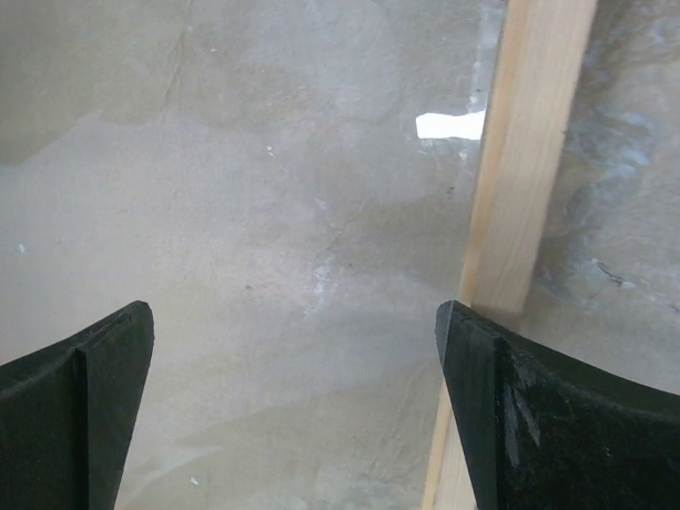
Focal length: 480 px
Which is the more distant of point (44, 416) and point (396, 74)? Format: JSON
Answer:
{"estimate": "point (396, 74)"}
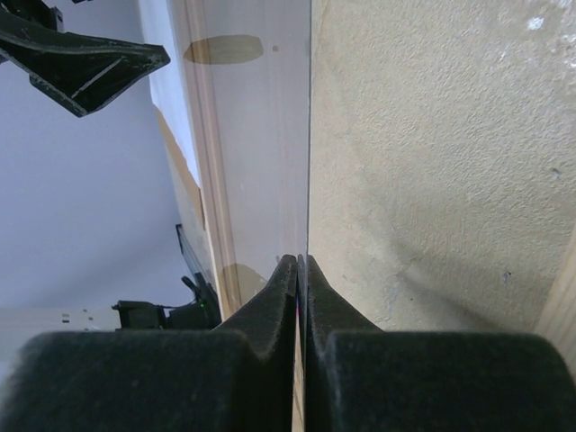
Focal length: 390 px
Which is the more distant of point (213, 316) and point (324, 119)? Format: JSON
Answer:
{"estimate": "point (213, 316)"}
